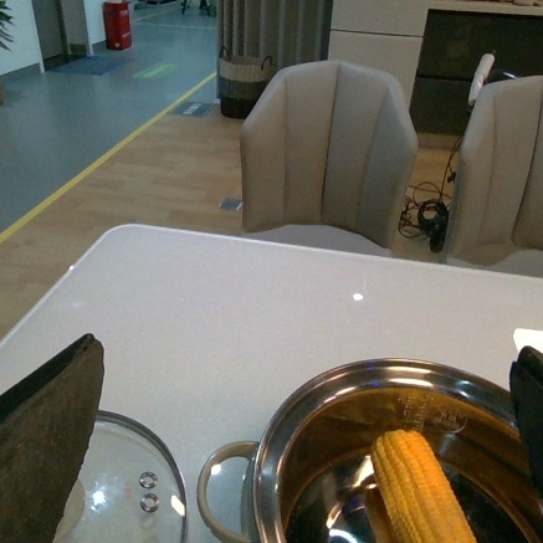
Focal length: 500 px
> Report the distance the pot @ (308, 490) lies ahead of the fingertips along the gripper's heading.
The axial distance from the jaws to the pot @ (308, 490) is 16 centimeters.
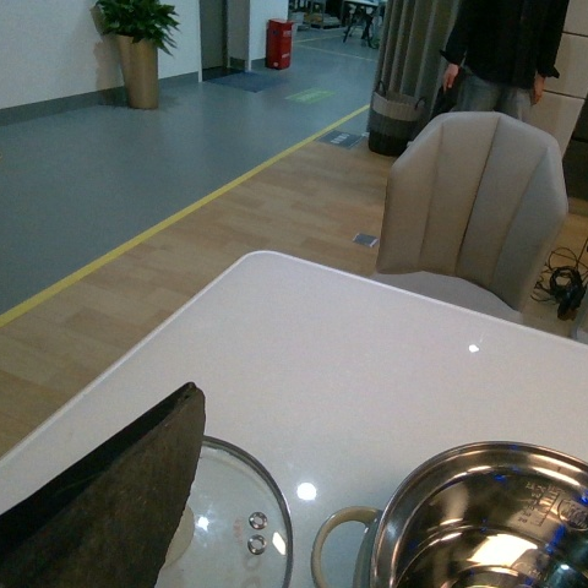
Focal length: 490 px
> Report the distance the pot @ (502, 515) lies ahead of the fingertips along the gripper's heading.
The axial distance from the jaws to the pot @ (502, 515) is 17 centimeters.
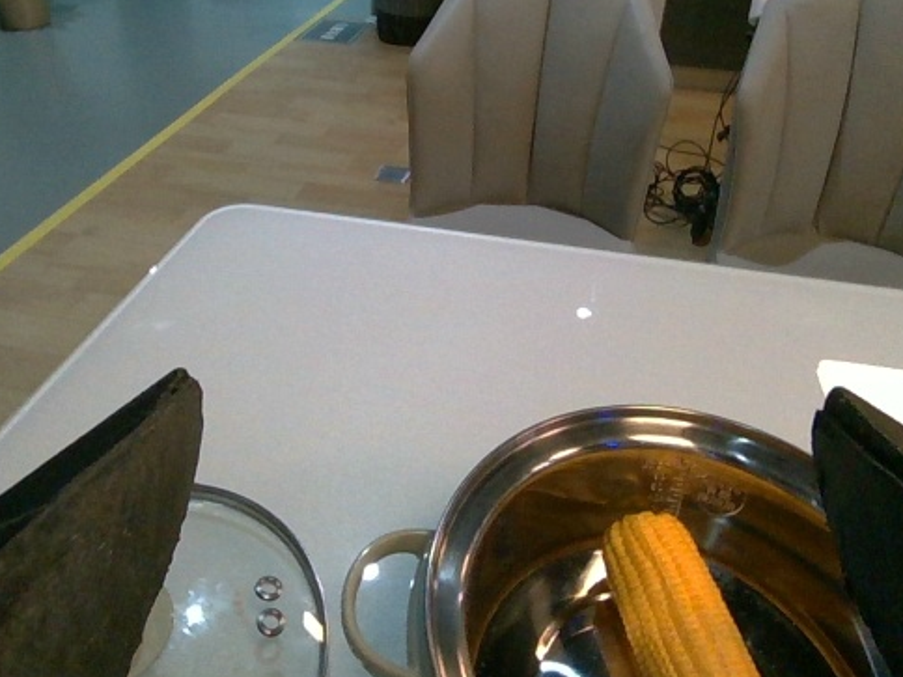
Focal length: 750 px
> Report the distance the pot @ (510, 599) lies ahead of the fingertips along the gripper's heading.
The axial distance from the jaws to the pot @ (510, 599) is 16 centimeters.
